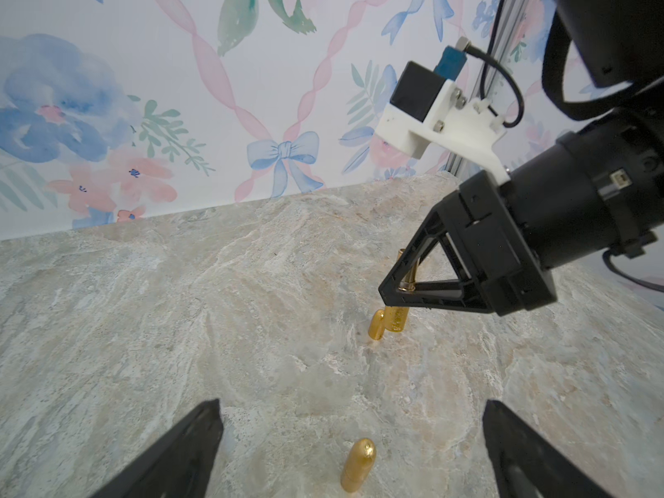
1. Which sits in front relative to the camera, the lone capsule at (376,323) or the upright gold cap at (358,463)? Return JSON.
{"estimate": "upright gold cap"}
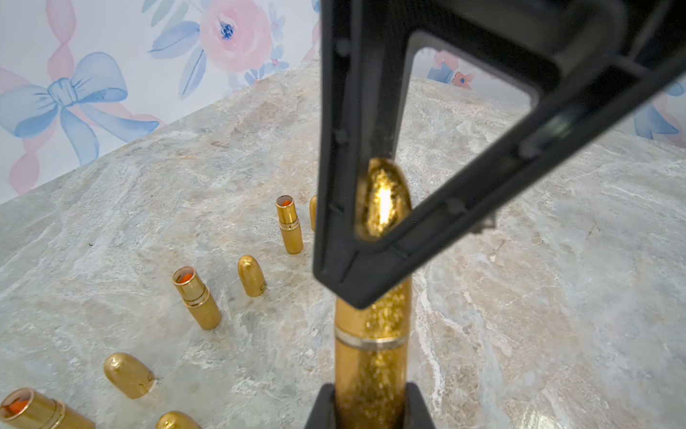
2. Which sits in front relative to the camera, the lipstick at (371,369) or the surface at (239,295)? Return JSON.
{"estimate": "lipstick at (371,369)"}
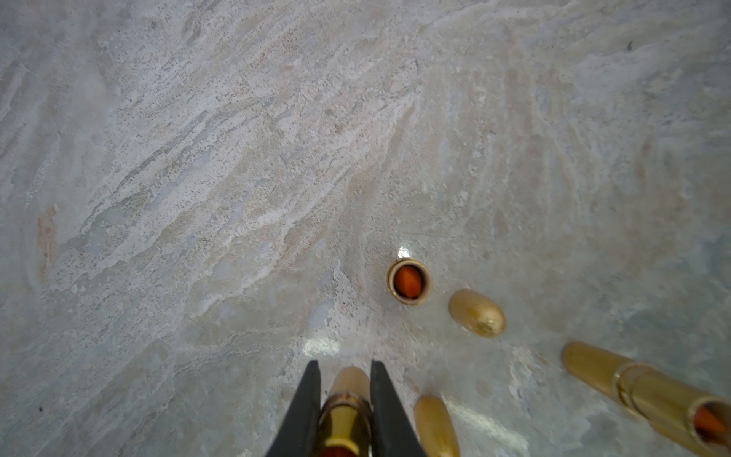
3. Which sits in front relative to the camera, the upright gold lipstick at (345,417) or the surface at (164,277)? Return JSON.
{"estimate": "upright gold lipstick at (345,417)"}
